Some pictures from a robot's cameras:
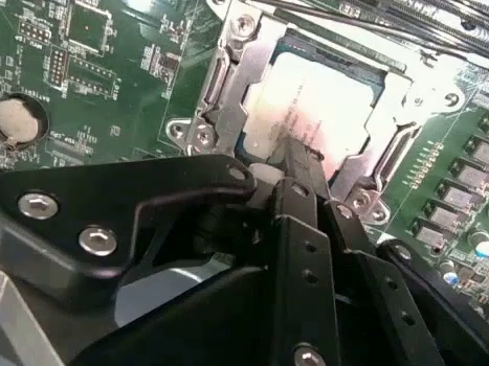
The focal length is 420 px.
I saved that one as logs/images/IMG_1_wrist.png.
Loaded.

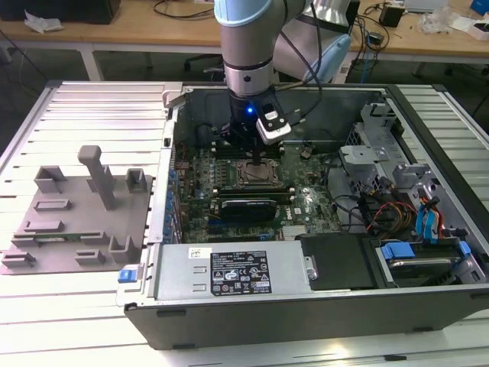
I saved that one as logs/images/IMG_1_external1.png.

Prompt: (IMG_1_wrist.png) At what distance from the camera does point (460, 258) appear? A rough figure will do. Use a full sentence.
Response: The depth of point (460, 258) is 18 cm.

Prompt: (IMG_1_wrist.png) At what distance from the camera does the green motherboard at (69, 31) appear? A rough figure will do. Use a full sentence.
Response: The camera is separated from the green motherboard at (69, 31) by 17 cm.

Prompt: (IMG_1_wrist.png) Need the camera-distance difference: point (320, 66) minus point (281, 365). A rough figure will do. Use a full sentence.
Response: The depth of point (320, 66) minus the depth of point (281, 365) comes out to 9 cm.

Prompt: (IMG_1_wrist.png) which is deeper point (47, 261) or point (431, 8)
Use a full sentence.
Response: Of point (47, 261) and point (431, 8), the more distant from the viewpoint is point (431, 8).

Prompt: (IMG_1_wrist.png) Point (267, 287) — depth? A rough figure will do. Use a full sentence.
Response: Looking through the camera, point (267, 287) is about 8 cm away.

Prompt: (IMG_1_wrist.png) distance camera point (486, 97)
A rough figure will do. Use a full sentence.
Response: The scene depth at point (486, 97) is 15 cm.

